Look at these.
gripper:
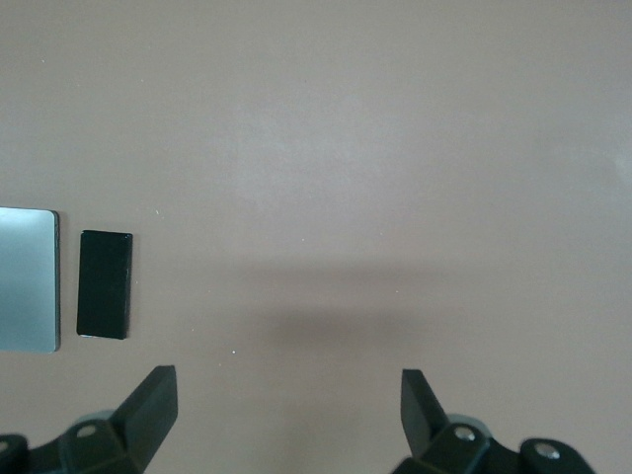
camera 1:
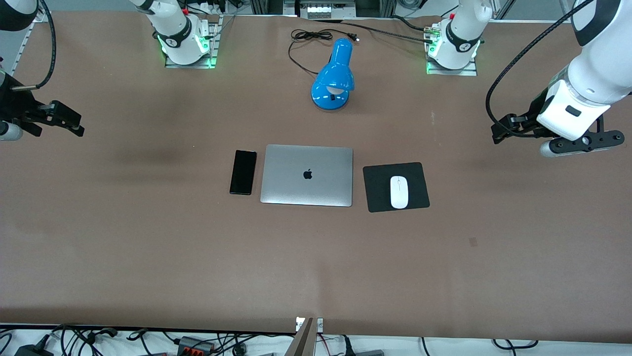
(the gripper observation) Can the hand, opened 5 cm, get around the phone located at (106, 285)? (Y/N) N.
